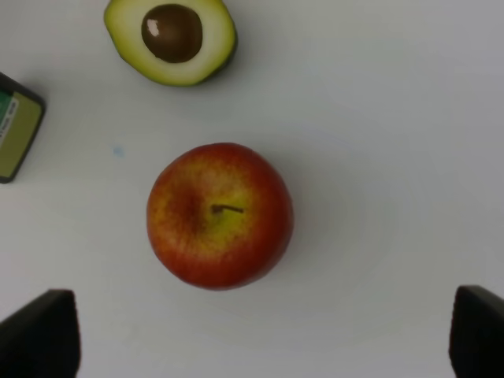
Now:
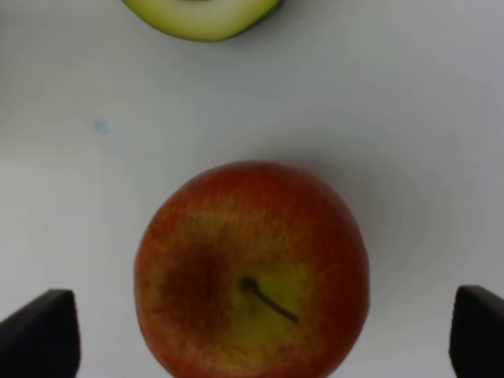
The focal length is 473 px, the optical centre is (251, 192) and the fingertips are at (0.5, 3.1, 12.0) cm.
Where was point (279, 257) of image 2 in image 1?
[232, 187]
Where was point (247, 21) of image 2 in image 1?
[210, 71]
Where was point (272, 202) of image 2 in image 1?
[226, 156]
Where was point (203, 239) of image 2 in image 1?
[187, 180]
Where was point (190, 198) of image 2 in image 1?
[179, 161]
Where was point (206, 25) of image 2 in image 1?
[185, 76]
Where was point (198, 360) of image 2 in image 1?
[187, 250]
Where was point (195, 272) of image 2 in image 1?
[184, 200]
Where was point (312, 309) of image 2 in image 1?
[252, 213]
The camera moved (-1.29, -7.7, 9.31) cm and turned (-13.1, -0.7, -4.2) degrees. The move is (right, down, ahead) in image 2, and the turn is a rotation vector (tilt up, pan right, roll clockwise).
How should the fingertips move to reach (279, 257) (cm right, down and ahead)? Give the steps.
In image 1: (232, 187)
Lens distortion: small
Corrected for the turn = (232, 187) rotated by (13.1, 0.7, 4.2) degrees = (242, 76)
Disparity in y = 76 − 257 = -181 px
Pixels from centre = 76 − 192 = -116 px
Depth = (focal length × move down − pixels from centre × move ahead) ÷ disparity = (473 × (-7.7) − (-116) × 9.31) ÷ (-181) = (-3642.1 − (-1079.96)) ÷ (-181) = -2562.14 ÷ (-181) = 14.2 cm
Right of the camera = (x − centre x) × depth ÷ focal length = (279 − 251) × 14.2 ÷ 473 = 0.8 cm
Down from the camera = (y − centre y) × depth ÷ focal length = (257 − 192) × 14.2 ÷ 473 = 2.0 cm
Offset = (right, down, depth) − fingertips = (0.8, 2.0, 14.2) − (0.5, 3.1, 12.0) = (0.3, -1.1, 2.2) cm
Is that point where the fingertips would close? no
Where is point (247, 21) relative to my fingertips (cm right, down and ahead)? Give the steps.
In image 1: (210, 71)
Lens distortion: small
Corrected for the turn = (210, 71) rotated by (13.1, 0.7, 4.2) degrees = (226, -56)
Disparity in y = -56 − 21 = -77 px
Pixels from centre = -56 − 192 = -248 px
Depth = (focal length × move down − pixels from centre × move ahead) ÷ disparity = (473 × (-7.7) − (-248) × 9.31) ÷ (-77) = (-3642.1 − (-2308.88)) ÷ (-77) = -1333.22 ÷ (-77) = 17.3 cm
Right of the camera = (x − centre x) × depth ÷ focal length = (247 − 251) × 17.3 ÷ 473 = -0.1 cm
Down from the camera = (y − centre y) × depth ÷ focal length = (21 − 192) × 17.3 ÷ 473 = -6.3 cm
Offset = (right, down, depth) − fingertips = (-0.1, -6.3, 17.3) − (0.5, 3.1, 12.0) = (-0.6, -9.4, 5.3) cm
Is that point where the fingertips would close? no
